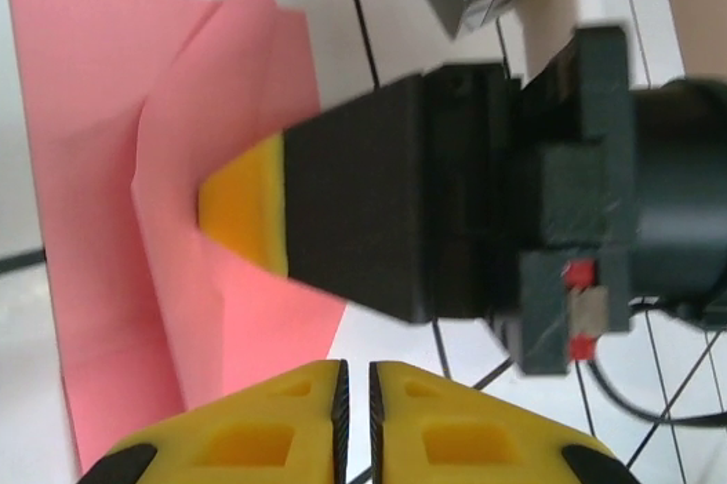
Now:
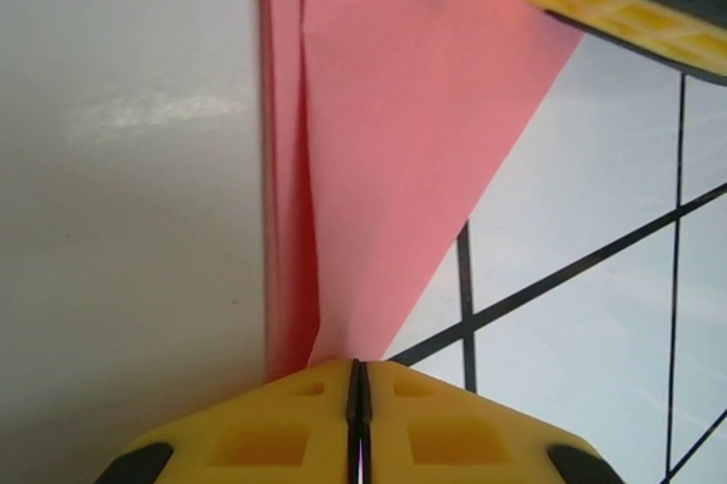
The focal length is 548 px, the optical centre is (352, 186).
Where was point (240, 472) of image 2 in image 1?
on the gripper
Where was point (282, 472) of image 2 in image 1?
on the gripper
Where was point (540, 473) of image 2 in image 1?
on the gripper
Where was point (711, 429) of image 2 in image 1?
out of view
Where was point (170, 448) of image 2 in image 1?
on the gripper
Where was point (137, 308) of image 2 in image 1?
out of view
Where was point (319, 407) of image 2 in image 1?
on the gripper
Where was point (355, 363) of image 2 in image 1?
on the gripper
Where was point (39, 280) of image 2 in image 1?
out of view
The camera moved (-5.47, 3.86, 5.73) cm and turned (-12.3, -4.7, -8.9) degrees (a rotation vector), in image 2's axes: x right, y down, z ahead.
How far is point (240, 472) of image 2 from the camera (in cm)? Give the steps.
In image 1: it moves with the camera, so can't triangulate
Estimated depth ≈ 6.0 cm
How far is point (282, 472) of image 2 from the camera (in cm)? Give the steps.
In image 1: it moves with the camera, so can't triangulate
Estimated depth ≈ 6.0 cm
